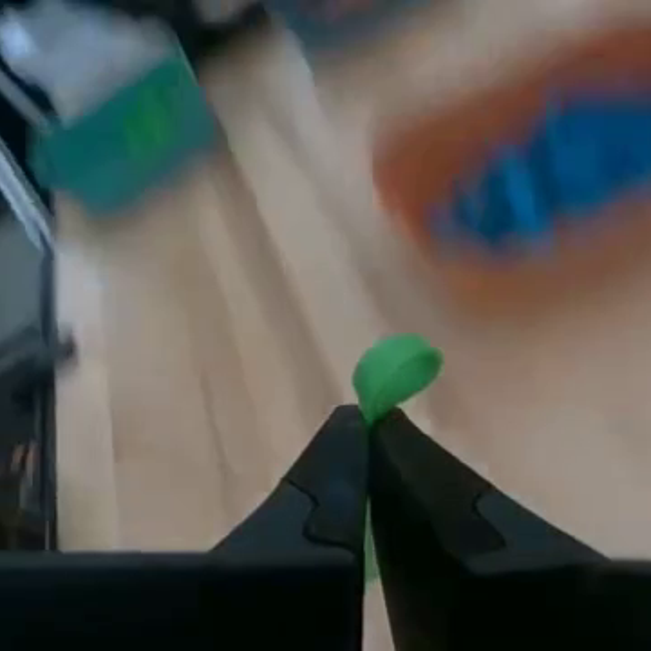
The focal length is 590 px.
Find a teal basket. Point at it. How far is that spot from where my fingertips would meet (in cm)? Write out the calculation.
Where the fingertips would meet: at (373, 428), depth ≈ 10.9 cm
Teal basket: at (87, 156), depth ≈ 54.0 cm
Forward = object depth - fingertip depth = 54.0 - 10.9 = 43.1 cm
Right of the fingertips ≈ -22.1 cm
Down from the fingertips ≈ -17.7 cm
Straight-line distance = sqrt(forward^2 + right^2 + down^2) = sqrt(43.1^2 + (-22.1)^2 + (-17.7)^2) = 51.6 cm
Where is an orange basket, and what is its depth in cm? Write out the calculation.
Pixel: (642, 53)
Edges: (541, 58), (632, 261)
Apparent size = sqrt((632 - 541)^2 + (261 - 58)^2) = 222 px
Actual size ≈ 11.0 cm
Depth = focal length * actual size / apparent size = 590 * 11.0 / 222 = 29.2 cm
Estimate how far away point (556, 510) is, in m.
0.224
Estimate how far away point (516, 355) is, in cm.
26.7
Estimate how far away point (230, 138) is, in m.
0.487
